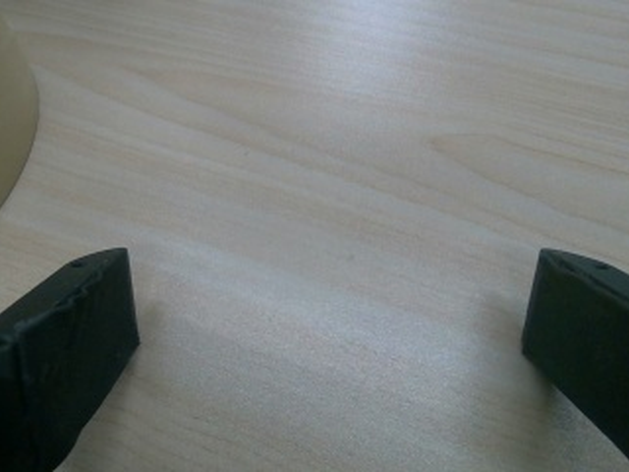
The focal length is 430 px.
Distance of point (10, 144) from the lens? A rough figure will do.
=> 12 cm
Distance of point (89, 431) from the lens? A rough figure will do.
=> 9 cm
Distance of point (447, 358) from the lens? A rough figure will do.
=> 10 cm
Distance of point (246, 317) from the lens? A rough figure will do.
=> 11 cm
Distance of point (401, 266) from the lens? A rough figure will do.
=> 11 cm
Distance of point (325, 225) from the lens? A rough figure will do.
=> 12 cm
